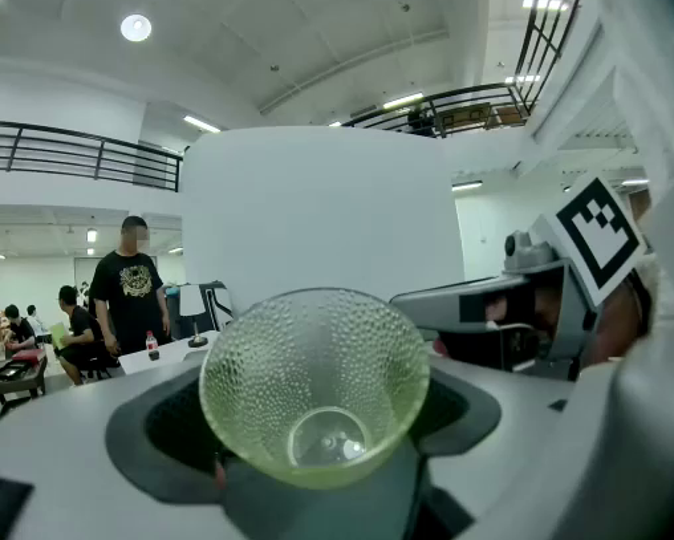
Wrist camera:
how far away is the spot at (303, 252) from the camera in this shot Around 196.0 cm.
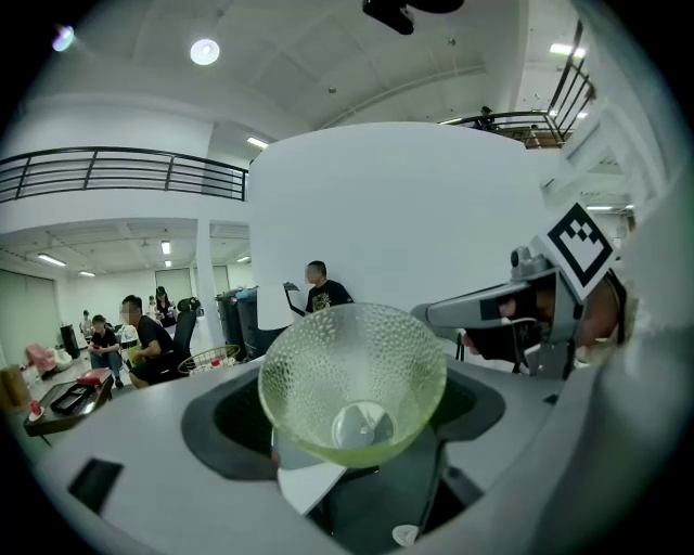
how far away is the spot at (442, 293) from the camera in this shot Around 125.9 cm.
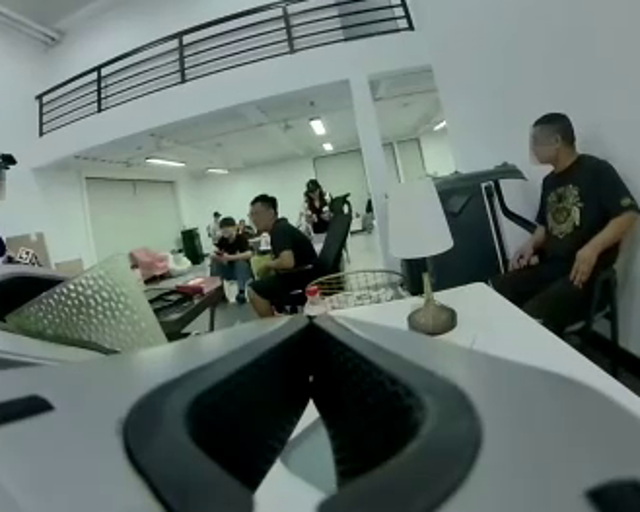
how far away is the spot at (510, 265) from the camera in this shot Around 155.8 cm.
